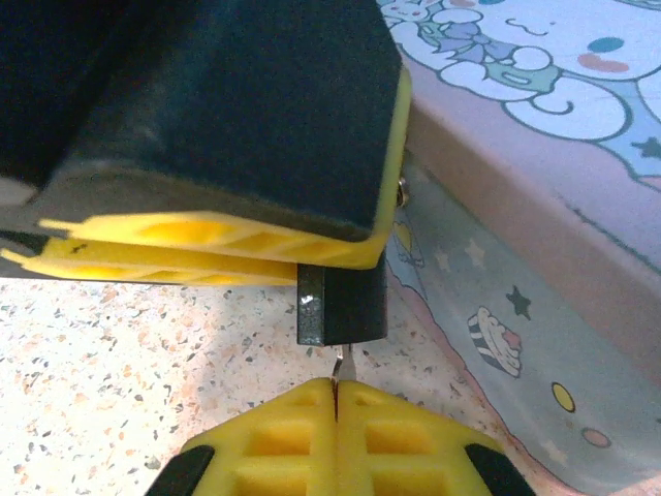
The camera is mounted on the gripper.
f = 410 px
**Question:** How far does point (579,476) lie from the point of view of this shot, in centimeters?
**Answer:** Around 8.9 cm.

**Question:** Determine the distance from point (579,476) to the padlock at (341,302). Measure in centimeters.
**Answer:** Estimated: 6.6 cm.

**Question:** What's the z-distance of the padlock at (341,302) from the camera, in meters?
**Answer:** Roughly 0.088 m.

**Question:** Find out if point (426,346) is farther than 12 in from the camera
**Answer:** No

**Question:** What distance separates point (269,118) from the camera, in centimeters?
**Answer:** Its depth is about 4.4 cm.

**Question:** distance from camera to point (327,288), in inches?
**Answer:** Close to 3.3 in.

